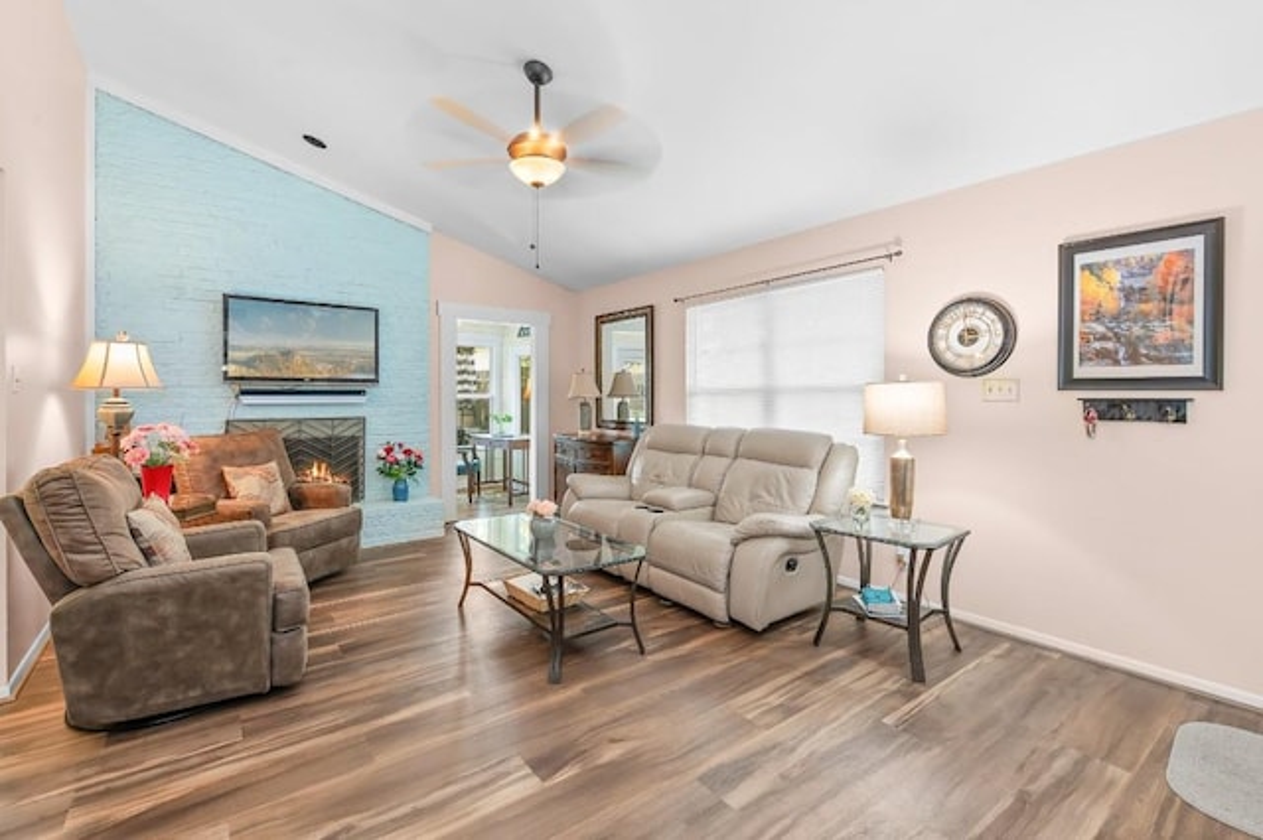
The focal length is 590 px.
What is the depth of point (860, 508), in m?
3.092
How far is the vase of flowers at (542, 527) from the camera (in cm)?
323.0
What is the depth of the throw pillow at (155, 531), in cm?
246.5
